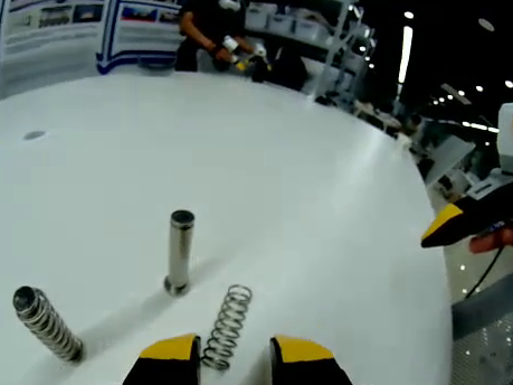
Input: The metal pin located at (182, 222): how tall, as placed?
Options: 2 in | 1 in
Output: 2 in
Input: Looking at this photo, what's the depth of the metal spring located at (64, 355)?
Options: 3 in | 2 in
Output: 3 in
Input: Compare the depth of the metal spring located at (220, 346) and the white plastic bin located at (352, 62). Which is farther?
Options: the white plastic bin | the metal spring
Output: the white plastic bin
